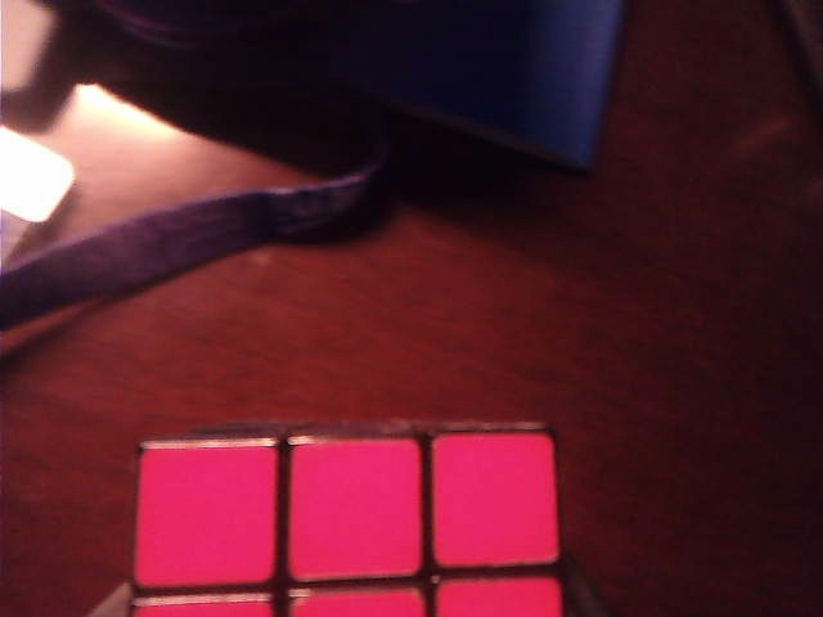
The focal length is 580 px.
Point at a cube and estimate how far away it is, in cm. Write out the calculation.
Position in the image: (207, 494)
Endpoints: (205, 440), (205, 585)
Size in pixels = 585 - 440 = 145 px
Physical size: about 1.8 cm
Distance from the camera = focal length * physical size / size in pixels = 580 * 1.8 / 145 = 7.2 cm
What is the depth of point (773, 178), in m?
0.19
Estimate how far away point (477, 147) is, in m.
0.16
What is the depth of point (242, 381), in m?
0.14
